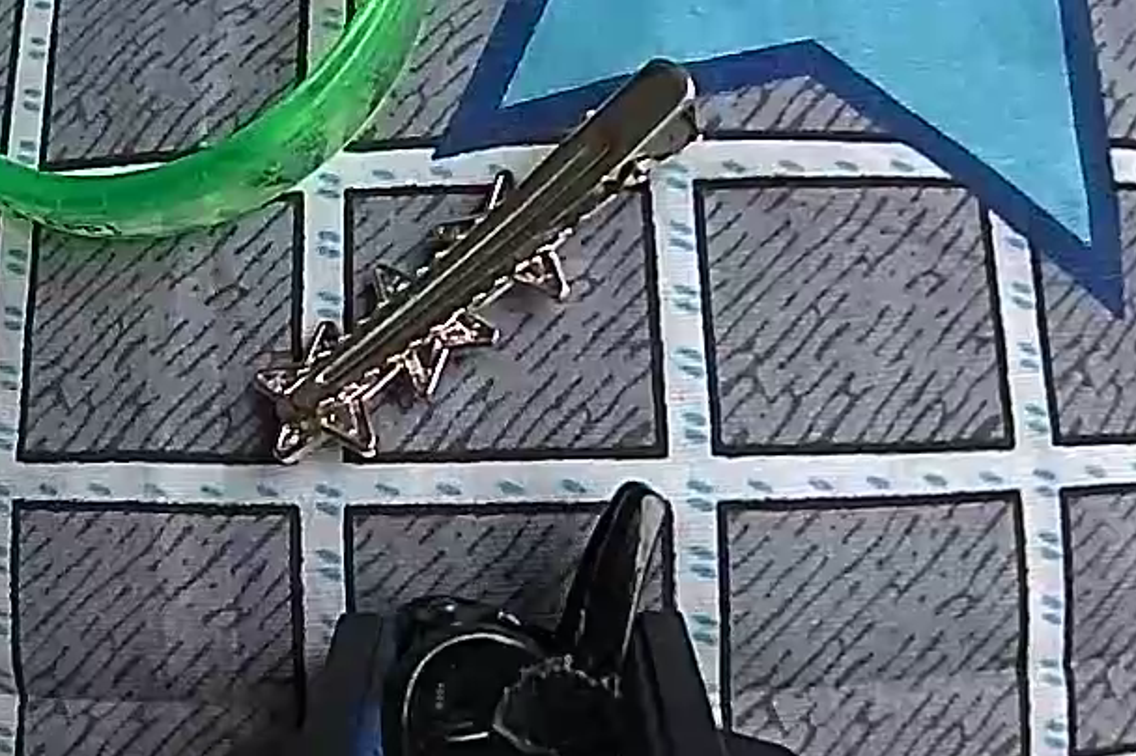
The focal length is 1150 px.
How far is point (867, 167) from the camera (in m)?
0.138
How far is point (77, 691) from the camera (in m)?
0.131
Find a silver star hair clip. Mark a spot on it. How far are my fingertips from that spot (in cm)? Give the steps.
Where the fingertips would meet: pixel (510, 680), depth ≈ 12.9 cm
Silver star hair clip: pixel (477, 264), depth ≈ 13.5 cm
Ahead = object depth − fingertip depth = 13.5 − 12.9 = 0.6 cm
Right of the fingertips ≈ -0.4 cm
Down from the fingertips ≈ -4.8 cm
Distance = √(ahead² + right² + down²) = √(0.6² + (-0.4)² + (-4.8)²) = 4.9 cm
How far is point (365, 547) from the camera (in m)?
0.133
